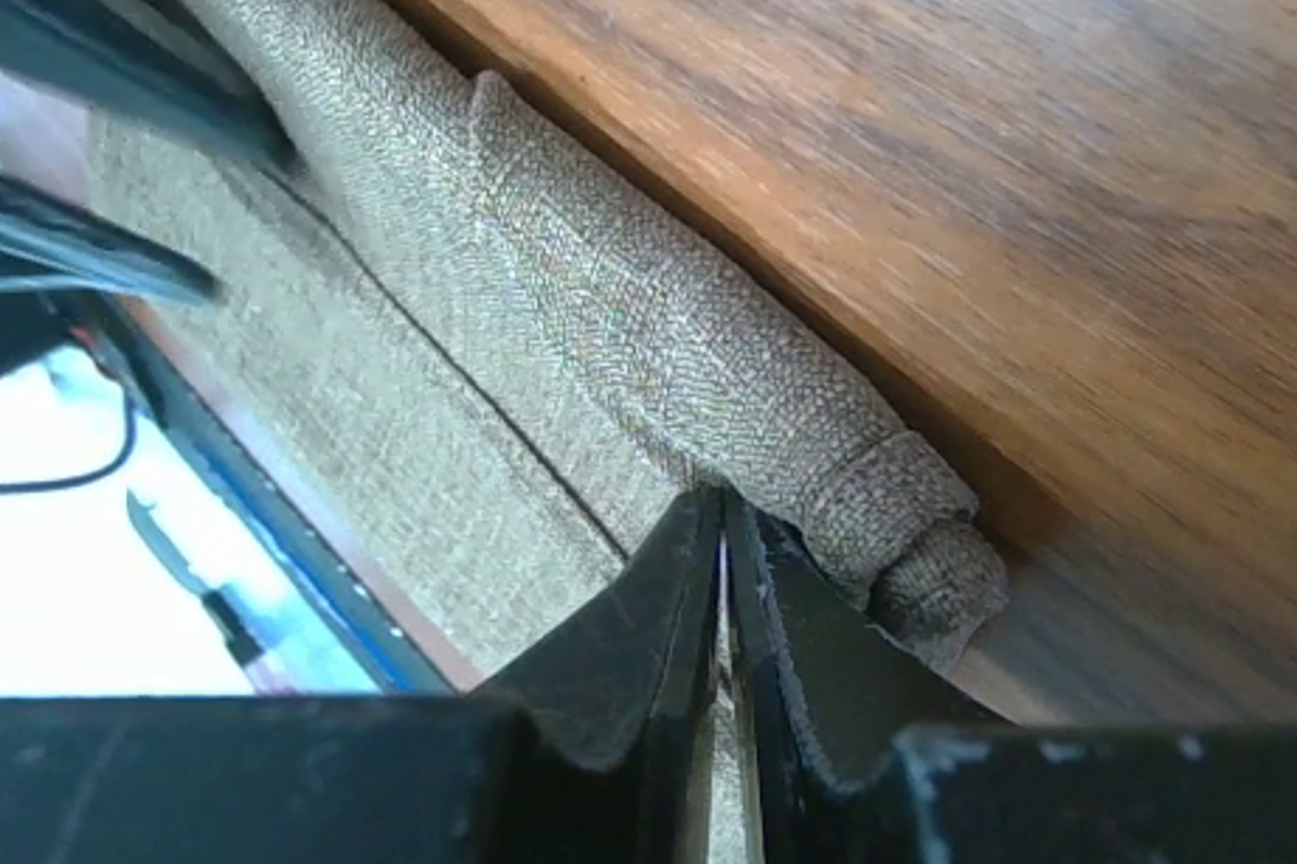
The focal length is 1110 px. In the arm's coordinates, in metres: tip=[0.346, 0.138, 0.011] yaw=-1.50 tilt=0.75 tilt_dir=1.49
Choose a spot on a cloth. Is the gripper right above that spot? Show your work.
Cloth: pixel (482, 341)
Spot straight below the gripper: (723, 513)
Error right in the picture ≈ -0.054 m
Error up in the picture ≈ -0.003 m
Picture right, in the arm's axes = (cos(yaw), sin(yaw)) = (cos(-1.50), sin(-1.50)) = (0.071, -0.997)
Picture up, in the arm's axes = (-sin(yaw), cos(yaw)) = (0.997, 0.071)
Move = error right · picture right + error up · picture up = -0.054 · (0.071, -0.997) + (-0.003) · (0.997, 0.071) = (-0.007, 0.054) m
New position = tip + move = (0.346, 0.138) + (-0.007, 0.054) = (0.339, 0.192) m
Distance to move = √((-0.007)² + 0.054²) = 0.054 m
Lined up (within 0.02 m)? 0.054 ≥ 0.02, so no
